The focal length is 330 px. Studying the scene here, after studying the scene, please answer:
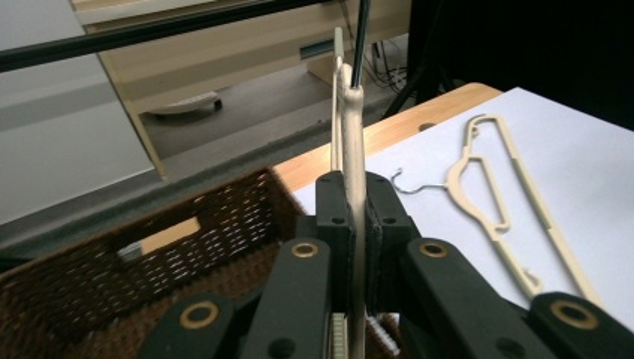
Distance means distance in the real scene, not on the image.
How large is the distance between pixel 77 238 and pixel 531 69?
1.825 m

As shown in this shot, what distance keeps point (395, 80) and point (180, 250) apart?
195.1cm

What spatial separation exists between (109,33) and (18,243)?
0.960 m

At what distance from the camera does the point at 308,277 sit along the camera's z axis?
60 mm

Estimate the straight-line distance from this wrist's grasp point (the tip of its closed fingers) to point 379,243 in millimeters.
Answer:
38

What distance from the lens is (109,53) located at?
115.2 cm

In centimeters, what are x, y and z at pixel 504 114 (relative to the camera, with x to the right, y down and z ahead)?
(36.8, -12.8, 63.5)

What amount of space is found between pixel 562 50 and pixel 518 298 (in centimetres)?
106.5

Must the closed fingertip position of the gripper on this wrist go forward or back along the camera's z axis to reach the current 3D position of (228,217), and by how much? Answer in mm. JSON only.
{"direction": "forward", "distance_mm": 259}

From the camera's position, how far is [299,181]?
1.802 feet

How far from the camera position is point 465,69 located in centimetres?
148.1

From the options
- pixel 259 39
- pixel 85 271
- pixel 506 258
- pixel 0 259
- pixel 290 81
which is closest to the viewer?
pixel 85 271

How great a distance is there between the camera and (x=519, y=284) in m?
0.365

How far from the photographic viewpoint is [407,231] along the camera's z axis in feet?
0.247

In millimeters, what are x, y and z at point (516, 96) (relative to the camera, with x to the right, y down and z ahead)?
(422, -176, 684)

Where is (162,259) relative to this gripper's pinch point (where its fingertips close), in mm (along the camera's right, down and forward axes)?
(-178, 80, 238)

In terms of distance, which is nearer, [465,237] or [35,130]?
[465,237]

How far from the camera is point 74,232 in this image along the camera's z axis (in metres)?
1.268

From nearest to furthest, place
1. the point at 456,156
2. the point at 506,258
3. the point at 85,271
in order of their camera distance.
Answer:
the point at 85,271 < the point at 506,258 < the point at 456,156

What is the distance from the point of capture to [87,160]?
49.93 inches

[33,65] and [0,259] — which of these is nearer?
[33,65]

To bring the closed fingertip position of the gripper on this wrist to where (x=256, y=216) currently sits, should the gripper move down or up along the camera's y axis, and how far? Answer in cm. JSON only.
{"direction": "down", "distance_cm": 3.7}

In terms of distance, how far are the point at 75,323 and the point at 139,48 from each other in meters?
1.151

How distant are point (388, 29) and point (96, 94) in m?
1.393

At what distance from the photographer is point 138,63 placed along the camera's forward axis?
1222mm

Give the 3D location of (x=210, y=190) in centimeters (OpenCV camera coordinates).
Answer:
(-11.2, 1.2, 33.9)

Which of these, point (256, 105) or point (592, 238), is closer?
point (592, 238)
